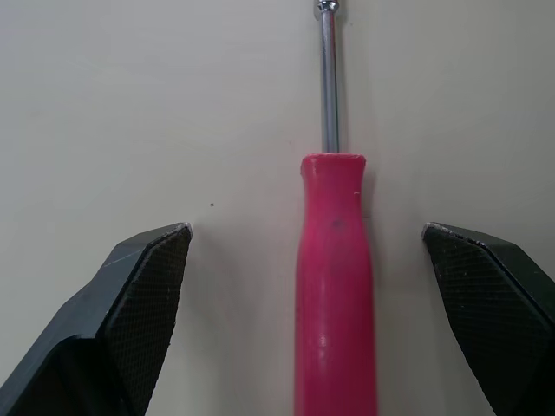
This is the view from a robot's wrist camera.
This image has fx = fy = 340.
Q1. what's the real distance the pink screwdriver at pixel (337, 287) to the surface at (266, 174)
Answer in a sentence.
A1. The pink screwdriver at pixel (337, 287) and the surface at (266, 174) are 1.7in apart.

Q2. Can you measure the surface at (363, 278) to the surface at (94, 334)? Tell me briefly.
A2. Straight-line distance, the surface at (363, 278) to the surface at (94, 334): 2.6in.

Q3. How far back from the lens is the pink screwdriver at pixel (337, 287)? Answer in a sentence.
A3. The pink screwdriver at pixel (337, 287) has a depth from the camera of 3.6in.

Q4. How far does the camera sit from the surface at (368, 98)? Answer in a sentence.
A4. The estimated depth of the surface at (368, 98) from the camera is 4.6in.

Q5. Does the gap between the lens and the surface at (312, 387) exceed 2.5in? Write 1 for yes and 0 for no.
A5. 1

